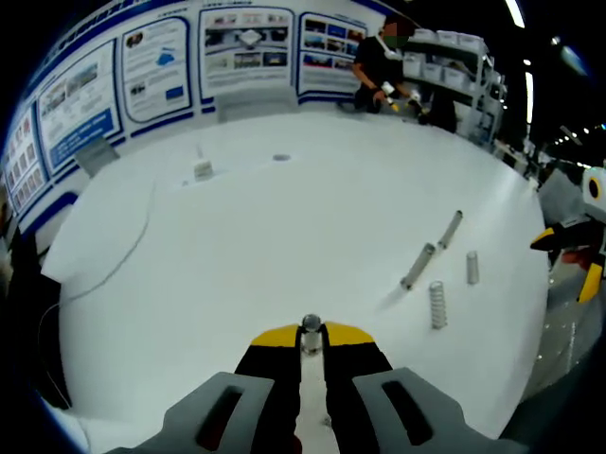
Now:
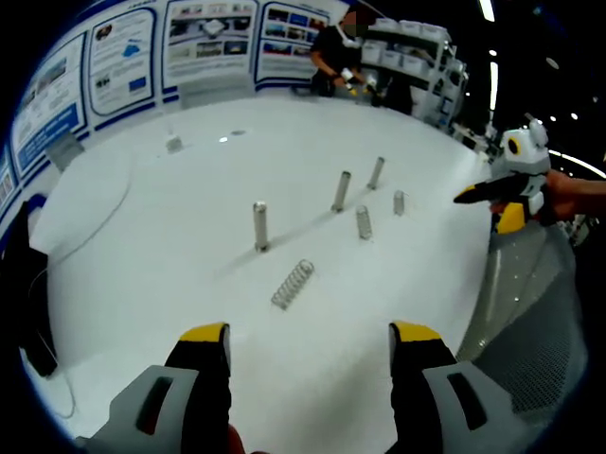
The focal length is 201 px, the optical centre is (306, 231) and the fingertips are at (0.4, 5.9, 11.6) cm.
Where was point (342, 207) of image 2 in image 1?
[413, 283]
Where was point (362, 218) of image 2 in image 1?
[436, 301]
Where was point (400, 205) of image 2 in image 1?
[474, 270]
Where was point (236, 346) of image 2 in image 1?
out of view
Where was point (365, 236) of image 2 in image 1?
[440, 326]
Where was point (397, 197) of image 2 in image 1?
[470, 258]
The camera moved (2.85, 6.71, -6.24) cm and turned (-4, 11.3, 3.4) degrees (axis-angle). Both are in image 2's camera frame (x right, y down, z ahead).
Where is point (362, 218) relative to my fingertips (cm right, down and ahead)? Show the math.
Same point in image 1: (436, 301)
Lens distortion: too large to triangulate
Depth by eye ~ 25.8 cm
Right of the camera = (x - centre x) * depth / focal length = (362 - 306) * 25.8 / 201 = 7.2 cm
Down from the camera = (y - centre y) * depth / focal length = (218 - 231) * 25.8 / 201 = -1.7 cm
Offset = (right, down, depth) - fingertips = (7.2, -1.7, 25.8) - (0.4, 5.9, 11.6) = (6.8, -7.6, 14.2) cm
Between the fingers? no
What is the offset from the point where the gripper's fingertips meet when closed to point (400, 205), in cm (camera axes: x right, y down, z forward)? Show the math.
Same point in image 1: (474, 270)
Lens distortion: too large to triangulate
Depth by eye ~ 29.3 cm
Right of the camera ~ 14.8 cm
Down from the camera ~ -4.1 cm
Offset = (right, down, depth) - fingertips = (14.8, -4.1, 29.3) - (0.4, 5.9, 11.6) = (14.4, -10.0, 17.7) cm
Between the fingers? no
